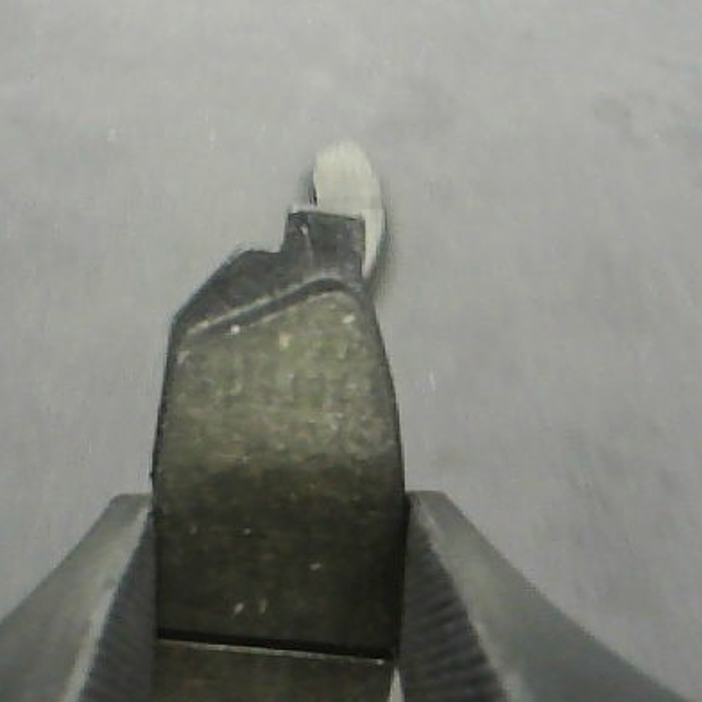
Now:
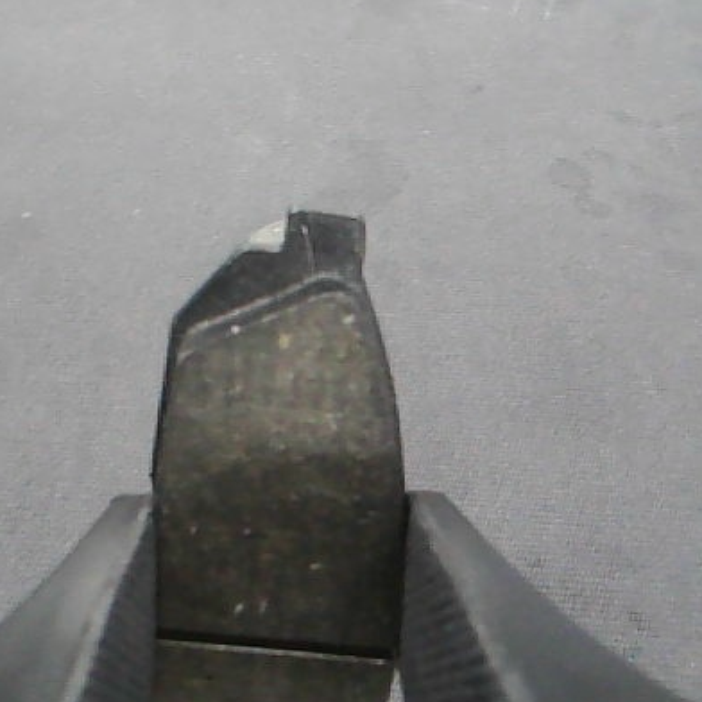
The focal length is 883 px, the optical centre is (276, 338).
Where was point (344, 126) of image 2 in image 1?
[403, 66]
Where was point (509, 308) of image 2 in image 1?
[554, 225]
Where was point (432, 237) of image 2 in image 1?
[484, 163]
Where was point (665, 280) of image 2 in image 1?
[699, 204]
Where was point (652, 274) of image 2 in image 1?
[688, 199]
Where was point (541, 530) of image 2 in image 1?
[581, 408]
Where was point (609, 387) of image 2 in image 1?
[645, 293]
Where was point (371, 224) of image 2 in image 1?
[428, 151]
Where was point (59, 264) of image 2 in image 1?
[143, 178]
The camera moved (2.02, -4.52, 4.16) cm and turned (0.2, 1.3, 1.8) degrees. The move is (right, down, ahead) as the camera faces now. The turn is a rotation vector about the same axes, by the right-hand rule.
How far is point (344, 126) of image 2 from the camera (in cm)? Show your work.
In image 1: (403, 66)
Lens distortion: small
Corrected for the turn = (403, 66) rotated by (-0.2, -1.3, -1.8) degrees = (374, 67)
Parallax in y = 67 − 126 = -59 px
Pixels from centre = 67 − 338 = -271 px
Depth = (focal length × move down − pixels from centre × move ahead) ÷ parallax = (883 × (-4.52) − (-271) × 4.16) ÷ (-59) = (-3991.16 − (-1127.36)) ÷ (-59) = -2863.8 ÷ (-59) = 48.5 cm
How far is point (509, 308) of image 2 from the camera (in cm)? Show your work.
In image 1: (554, 225)
Lens distortion: small
Corrected for the turn = (554, 225) rotated by (-0.2, -1.3, -1.8) degrees = (528, 221)
Parallax in y = 221 − 308 = -87 px
Pixels from centre = 221 − 338 = -117 px
Depth = (focal length × move down − pixels from centre × move ahead) ÷ parallax = (883 × (-4.52) − (-117) × 4.16) ÷ (-87) = (-3991.16 − (-486.72)) ÷ (-87) = -3504.44 ÷ (-87) = 40.3 cm
